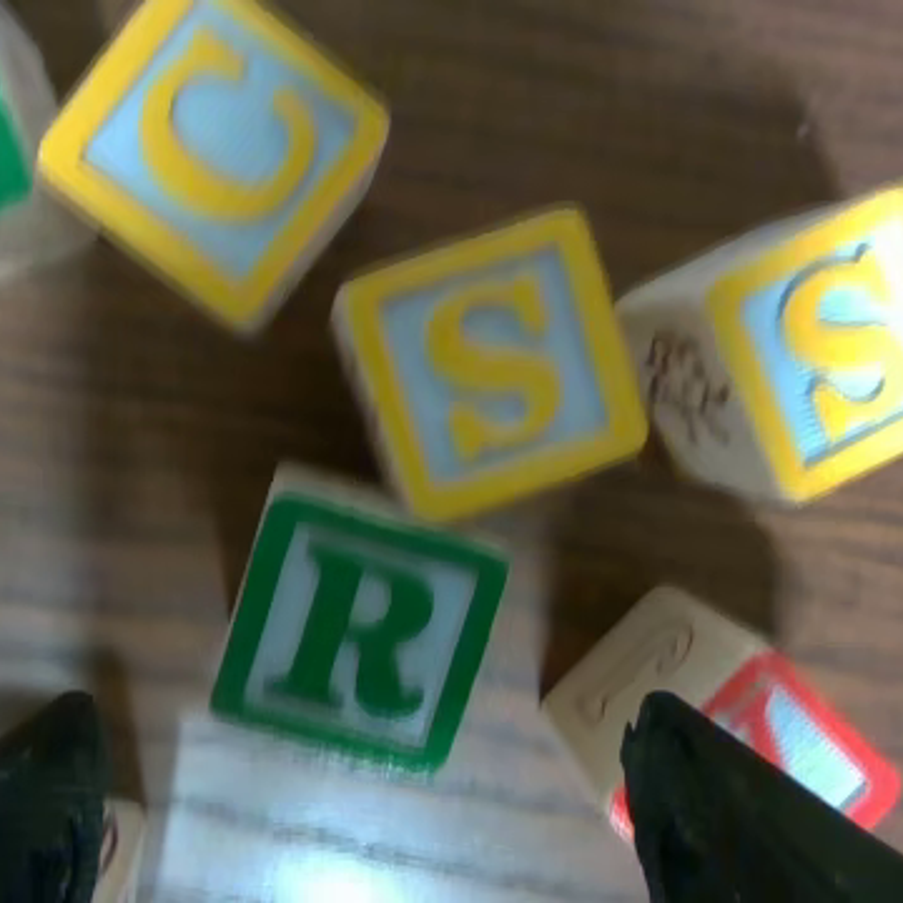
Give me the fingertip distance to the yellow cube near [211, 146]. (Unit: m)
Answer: about 0.069 meters
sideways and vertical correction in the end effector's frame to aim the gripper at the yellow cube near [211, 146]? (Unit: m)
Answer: 0.015 meters left; 0.063 meters up
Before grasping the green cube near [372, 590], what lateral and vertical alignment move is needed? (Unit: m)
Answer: 0.002 meters right; 0.015 meters up
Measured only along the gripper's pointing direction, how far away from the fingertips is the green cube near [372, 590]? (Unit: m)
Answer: about 0.008 meters
